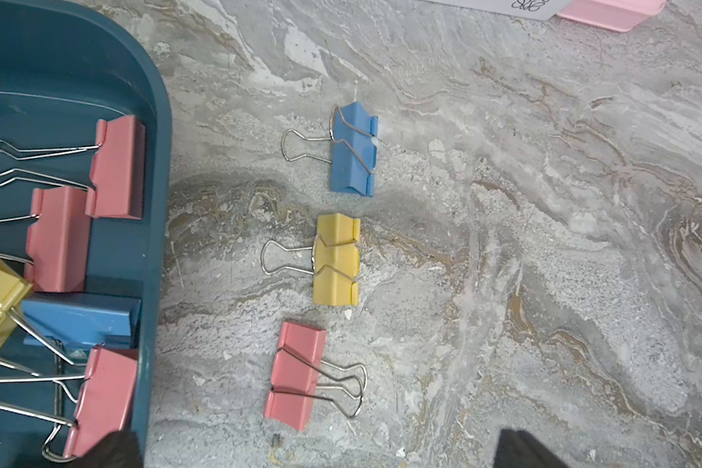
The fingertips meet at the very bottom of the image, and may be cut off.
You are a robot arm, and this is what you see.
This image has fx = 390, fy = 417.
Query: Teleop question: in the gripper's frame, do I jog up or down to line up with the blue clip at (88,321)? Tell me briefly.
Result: Shift down.
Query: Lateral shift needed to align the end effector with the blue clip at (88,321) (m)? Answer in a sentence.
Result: The arm's lateral step to align the jaws with the blue clip at (88,321) is 0.119 m left.
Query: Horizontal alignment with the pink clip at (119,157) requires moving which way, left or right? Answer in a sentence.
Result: In the photo, the pink clip at (119,157) is found to the left of the gripper.
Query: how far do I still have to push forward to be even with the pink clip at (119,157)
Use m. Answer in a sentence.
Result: Moving straight along its axis, the tool tip reaches the level of the pink clip at (119,157) after 0.141 m.
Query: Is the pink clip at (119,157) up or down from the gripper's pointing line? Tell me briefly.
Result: You'd move up.
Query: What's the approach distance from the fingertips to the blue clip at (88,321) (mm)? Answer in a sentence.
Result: The along-axis distance from the fingertips to the blue clip at (88,321) works out to 94 mm.
